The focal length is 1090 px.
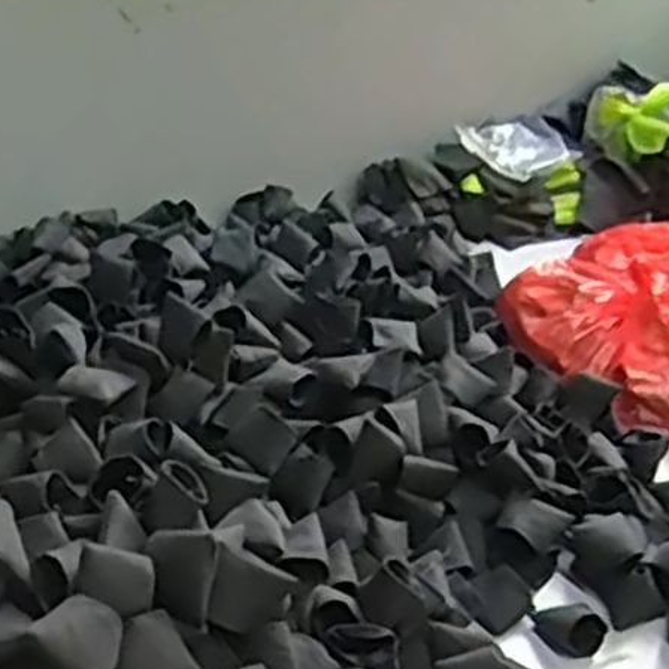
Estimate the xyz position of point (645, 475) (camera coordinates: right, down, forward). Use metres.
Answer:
(0.232, 0.107, 0.834)

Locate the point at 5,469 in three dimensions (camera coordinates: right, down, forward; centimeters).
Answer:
(-19.1, 7.8, 61.5)

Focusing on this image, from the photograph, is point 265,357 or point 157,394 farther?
point 265,357

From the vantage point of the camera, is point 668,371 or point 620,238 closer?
point 668,371

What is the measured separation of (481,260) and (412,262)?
9.5cm

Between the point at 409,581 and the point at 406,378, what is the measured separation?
204 millimetres

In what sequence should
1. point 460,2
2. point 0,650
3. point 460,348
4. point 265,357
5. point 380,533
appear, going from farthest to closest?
point 460,2, point 460,348, point 265,357, point 380,533, point 0,650

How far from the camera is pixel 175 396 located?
716 millimetres

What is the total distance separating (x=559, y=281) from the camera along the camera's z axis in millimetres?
1026

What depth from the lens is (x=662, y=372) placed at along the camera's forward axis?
919 millimetres

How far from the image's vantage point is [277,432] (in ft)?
2.39

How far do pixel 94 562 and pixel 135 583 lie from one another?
0.86 inches

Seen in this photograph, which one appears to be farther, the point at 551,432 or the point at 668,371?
the point at 668,371

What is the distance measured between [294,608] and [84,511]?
0.440ft

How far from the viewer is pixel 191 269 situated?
0.86 metres

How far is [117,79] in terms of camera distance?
3.434 ft

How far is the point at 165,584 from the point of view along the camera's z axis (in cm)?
51.8

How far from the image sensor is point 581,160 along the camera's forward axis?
4.154ft

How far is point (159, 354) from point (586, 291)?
0.45 m

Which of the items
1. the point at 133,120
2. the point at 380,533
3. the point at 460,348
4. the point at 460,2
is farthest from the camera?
the point at 460,2

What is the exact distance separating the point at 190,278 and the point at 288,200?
0.27 metres

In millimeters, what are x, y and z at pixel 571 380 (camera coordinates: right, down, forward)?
(189, 38, 897)

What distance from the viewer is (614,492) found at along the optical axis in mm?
772
